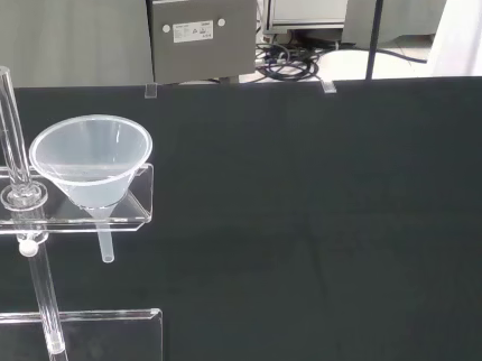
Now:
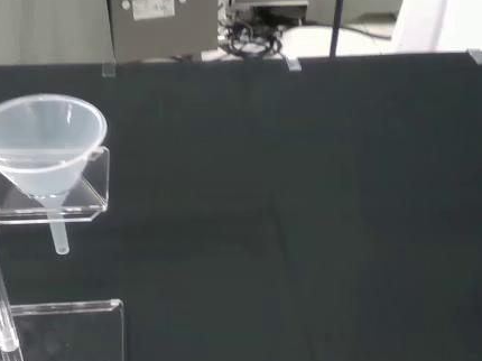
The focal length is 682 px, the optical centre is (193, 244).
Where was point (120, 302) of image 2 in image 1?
[159, 311]
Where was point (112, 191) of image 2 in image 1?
[155, 204]
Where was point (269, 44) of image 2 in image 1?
[306, 67]
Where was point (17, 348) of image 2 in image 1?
[63, 350]
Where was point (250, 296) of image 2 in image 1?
[283, 307]
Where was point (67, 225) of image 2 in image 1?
[114, 235]
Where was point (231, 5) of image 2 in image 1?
[269, 28]
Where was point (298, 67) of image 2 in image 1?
[333, 90]
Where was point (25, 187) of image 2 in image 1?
[77, 199]
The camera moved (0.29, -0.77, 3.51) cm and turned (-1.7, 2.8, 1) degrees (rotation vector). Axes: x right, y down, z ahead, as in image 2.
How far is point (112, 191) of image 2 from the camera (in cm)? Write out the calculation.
Same point in image 1: (155, 204)
Lens distortion: small
With the camera's turn undone = (155, 204) rotated by (1.7, -2.8, -1) degrees = (120, 184)
Disparity in x = 120 − 112 = 8 px, too small to triangulate
Depth ≈ 78.0 cm
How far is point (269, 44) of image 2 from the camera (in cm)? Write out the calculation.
Same point in image 1: (306, 67)
Lens distortion: small
With the camera's turn undone = (306, 67) rotated by (1.7, -2.8, -1) degrees = (270, 45)
Disparity in x = 270 − 269 = 1 px, too small to triangulate
Depth ≈ 229.6 cm
